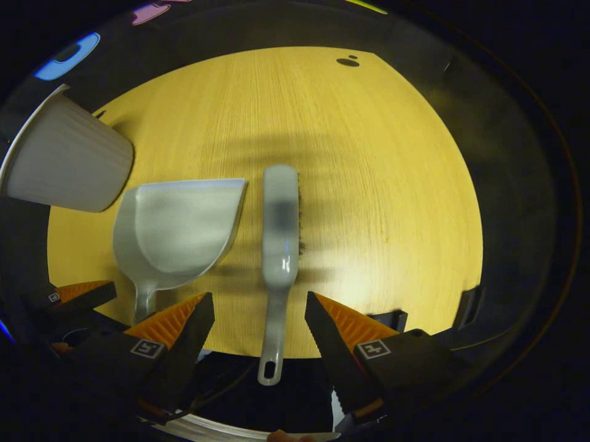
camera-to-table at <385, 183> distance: 238 millimetres
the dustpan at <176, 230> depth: 226 millimetres
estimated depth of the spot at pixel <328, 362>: 81 millimetres
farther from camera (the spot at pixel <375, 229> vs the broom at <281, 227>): the spot at pixel <375, 229>
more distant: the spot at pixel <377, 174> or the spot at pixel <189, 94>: the spot at pixel <189, 94>
